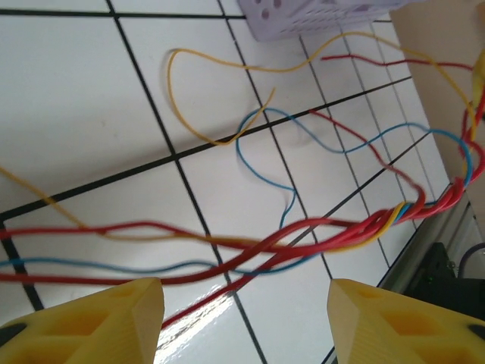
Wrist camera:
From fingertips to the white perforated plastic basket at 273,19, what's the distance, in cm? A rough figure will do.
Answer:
23 centimetres.
